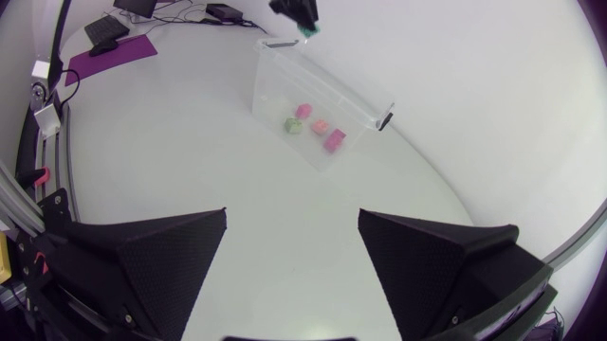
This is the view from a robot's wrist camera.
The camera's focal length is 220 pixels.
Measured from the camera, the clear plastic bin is 34.4 cm away.
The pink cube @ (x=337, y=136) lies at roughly 39.0 cm from the camera.
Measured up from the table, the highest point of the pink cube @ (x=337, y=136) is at 10.5 cm.
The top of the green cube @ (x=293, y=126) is 6.5 cm above the table.
